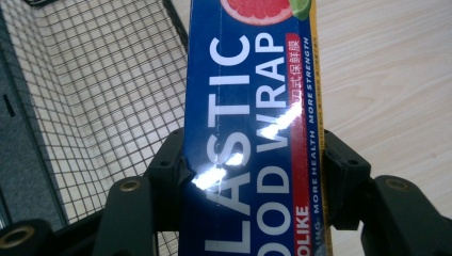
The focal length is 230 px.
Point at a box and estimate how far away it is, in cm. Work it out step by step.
Location: (255, 211)
Edges: (184, 128), (322, 128)
Size in the image = 322 - 184 = 138 px
Physical size ~ 4.8 cm
Distance = focal length * physical size / size in the image = 230 * 4.8 / 138 = 8.0 cm
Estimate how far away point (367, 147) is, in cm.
26.6
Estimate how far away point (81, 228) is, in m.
0.065
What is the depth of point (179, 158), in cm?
8.0
